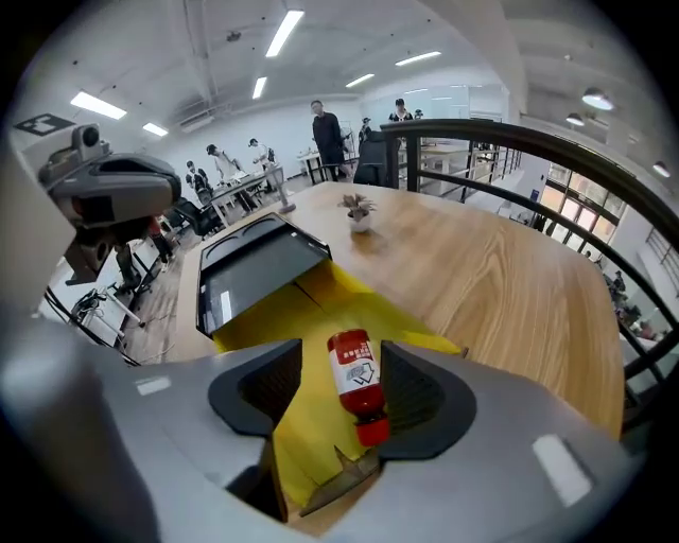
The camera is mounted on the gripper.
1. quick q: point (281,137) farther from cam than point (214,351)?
yes
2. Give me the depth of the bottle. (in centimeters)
12.2
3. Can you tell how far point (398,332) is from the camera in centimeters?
18.5
